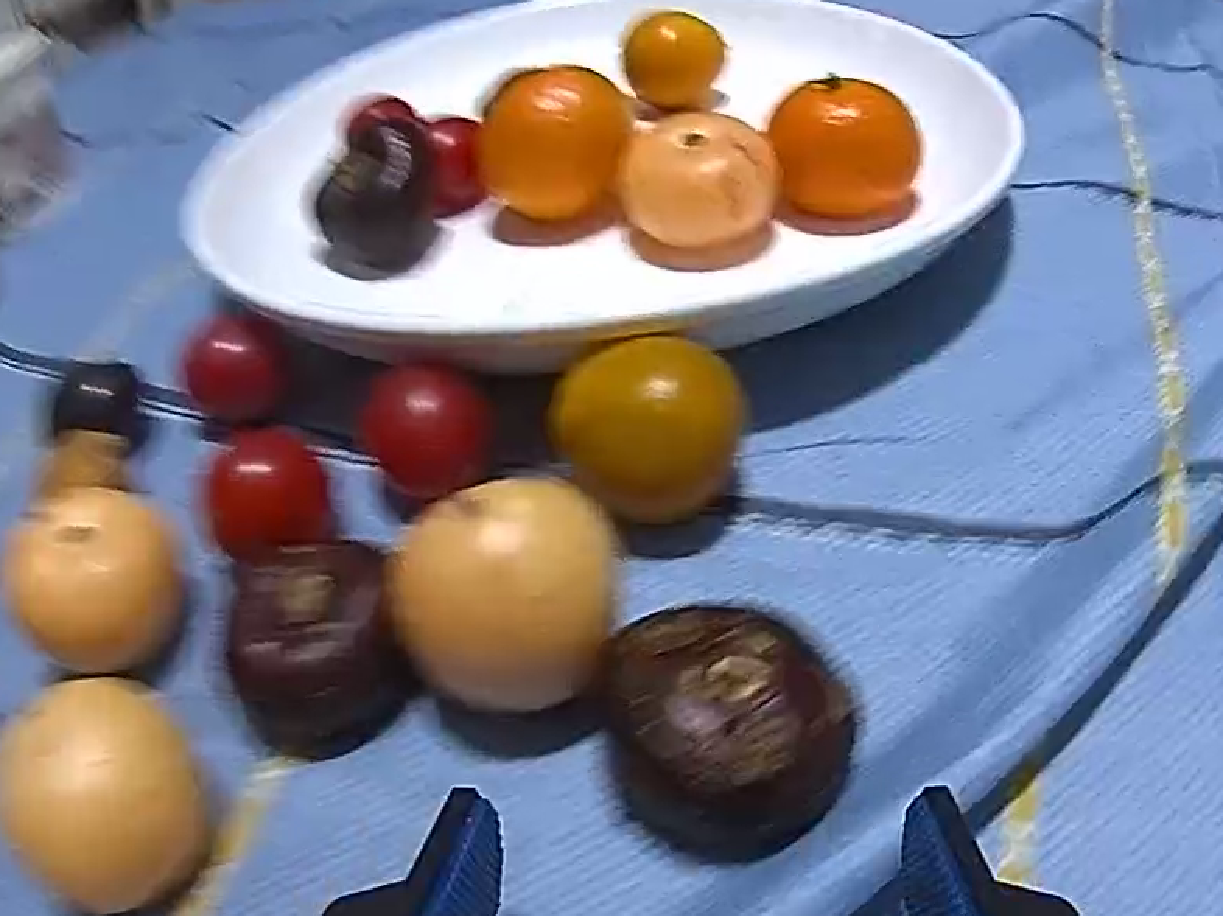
Would a small pan to the left move the yellow melon-like fruit near (x=98, y=792) closer to the edge of the picture?
Answer:
no
If I'm facing the camera, should I look to my right or left of the yellow melon-like fruit near (x=98, y=792) to find the dark wrinkled fruit near (x=732, y=705)?
Answer:
left
